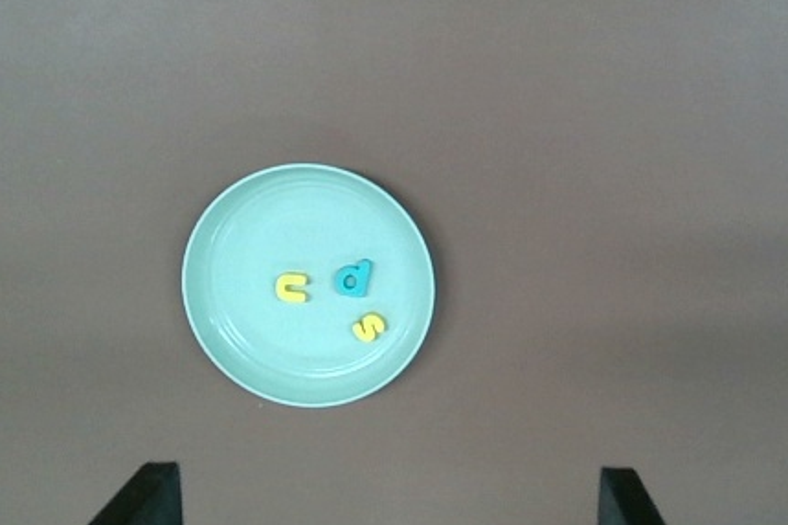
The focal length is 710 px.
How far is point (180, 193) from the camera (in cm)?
56.8
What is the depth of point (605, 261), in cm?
57.4
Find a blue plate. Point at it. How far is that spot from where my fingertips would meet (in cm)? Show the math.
Where the fingertips would meet: at (396, 483), depth ≈ 16.4 cm
Blue plate: at (305, 267), depth ≈ 57.3 cm
Forward = object depth - fingertip depth = 57.3 - 16.4 = 40.9 cm
Right of the fingertips ≈ -10.0 cm
Down from the fingertips ≈ -2.6 cm
Distance = √(forward² + right² + down²) = √(40.9² + (-10.0)² + (-2.6)²) = 42.2 cm
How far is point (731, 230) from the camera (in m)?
0.57
